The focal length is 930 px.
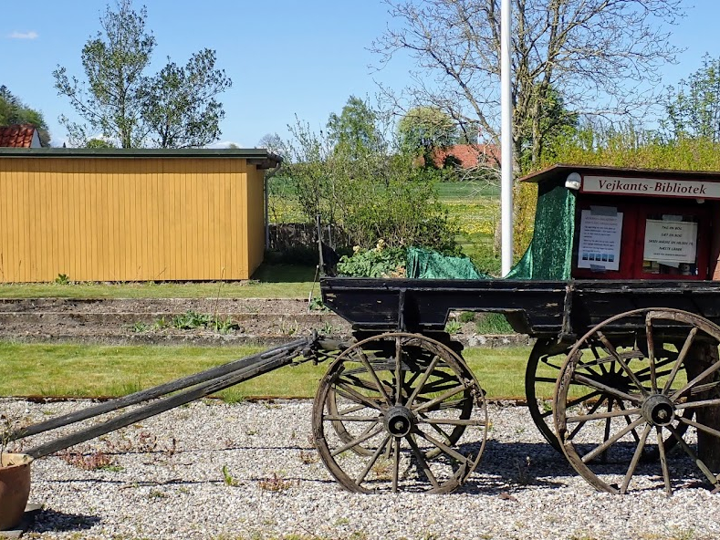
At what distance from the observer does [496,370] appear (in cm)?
1116

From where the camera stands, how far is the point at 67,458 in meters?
7.51

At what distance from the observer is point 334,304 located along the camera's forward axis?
6441 millimetres

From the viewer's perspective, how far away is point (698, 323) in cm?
625

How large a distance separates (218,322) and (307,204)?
11162 millimetres

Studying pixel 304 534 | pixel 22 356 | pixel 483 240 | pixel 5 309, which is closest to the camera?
pixel 304 534

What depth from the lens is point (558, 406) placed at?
20.4 ft

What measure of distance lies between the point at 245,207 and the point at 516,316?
1455cm

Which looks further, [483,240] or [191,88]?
[191,88]

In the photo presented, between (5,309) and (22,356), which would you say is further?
(5,309)

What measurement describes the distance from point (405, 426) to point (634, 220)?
2404 millimetres

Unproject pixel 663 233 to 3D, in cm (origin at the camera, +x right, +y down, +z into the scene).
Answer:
(232, -28, 705)

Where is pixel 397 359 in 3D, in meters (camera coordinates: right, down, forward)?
(0.25, 0.61, 6.30)

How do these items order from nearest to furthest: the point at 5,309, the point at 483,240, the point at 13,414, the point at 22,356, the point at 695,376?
the point at 695,376 < the point at 13,414 < the point at 22,356 < the point at 5,309 < the point at 483,240

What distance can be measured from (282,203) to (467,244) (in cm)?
652

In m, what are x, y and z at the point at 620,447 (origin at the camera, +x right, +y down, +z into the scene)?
(2.31, 1.57, 8.18)

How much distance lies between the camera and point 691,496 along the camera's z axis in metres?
6.43

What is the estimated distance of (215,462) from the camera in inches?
297

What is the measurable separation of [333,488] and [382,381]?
0.87 meters

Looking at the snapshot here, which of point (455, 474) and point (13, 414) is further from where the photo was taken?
point (13, 414)

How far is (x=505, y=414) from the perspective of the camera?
9210mm

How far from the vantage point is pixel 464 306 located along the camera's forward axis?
6415mm

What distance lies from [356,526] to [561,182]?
9.49 feet
